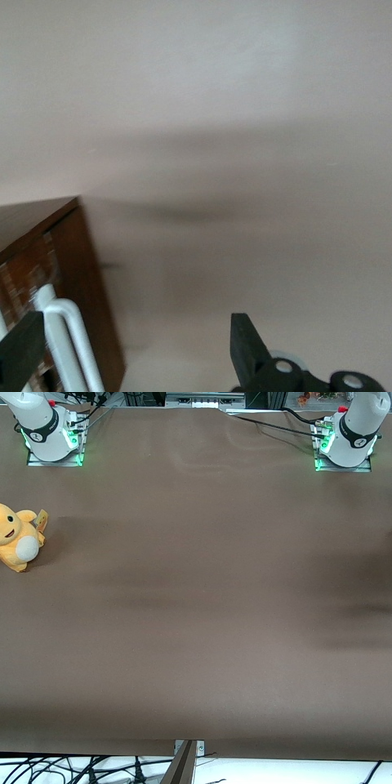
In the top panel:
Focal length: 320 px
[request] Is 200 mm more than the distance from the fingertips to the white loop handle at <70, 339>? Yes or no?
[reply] No
